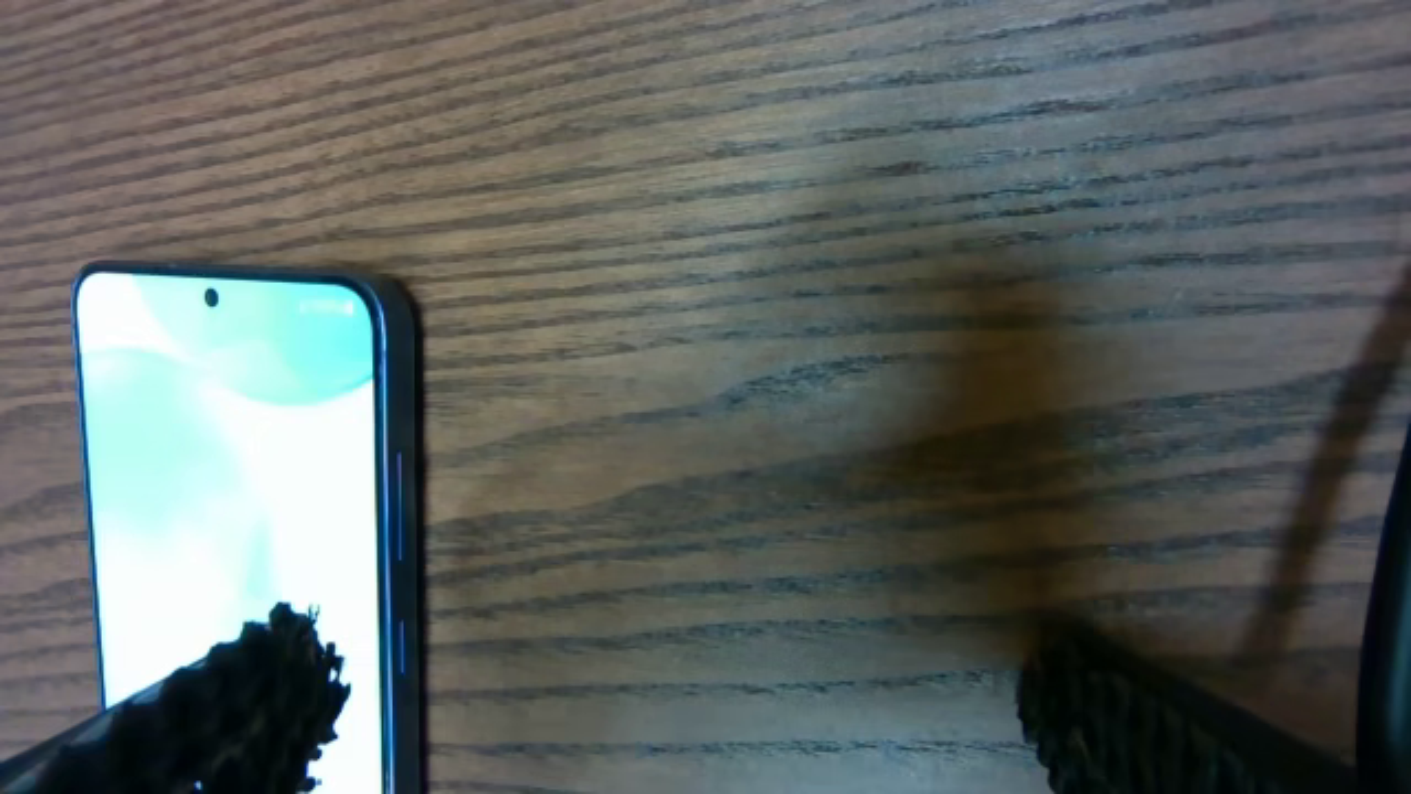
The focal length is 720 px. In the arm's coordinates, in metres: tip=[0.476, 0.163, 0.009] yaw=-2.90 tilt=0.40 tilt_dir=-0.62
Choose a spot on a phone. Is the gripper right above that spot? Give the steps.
Phone: pixel (248, 365)
Spot straight below the gripper: (728, 605)
Offset right in the picture ≈ -0.085 m
Offset up in the picture ≈ 0.034 m
Picture right, in the arm's axes = (cos(yaw), sin(yaw)) = (cos(-2.90), sin(-2.90)) = (-0.971, -0.239)
Picture up, in the arm's axes = (-sin(yaw), cos(yaw)) = (0.239, -0.971)
Move = offset right × picture right + offset up × picture up = -0.085 × (-0.971, -0.239) + 0.034 × (0.239, -0.971) = (0.091, -0.013) m
New position = tip + move = (0.476, 0.163) + (0.091, -0.013) = (0.567, 0.150) m
Length of the move = √(0.091² + (-0.013)²) = 0.092 m
Lined up (within 0.02 m)? 0.092 ≥ 0.02, so no
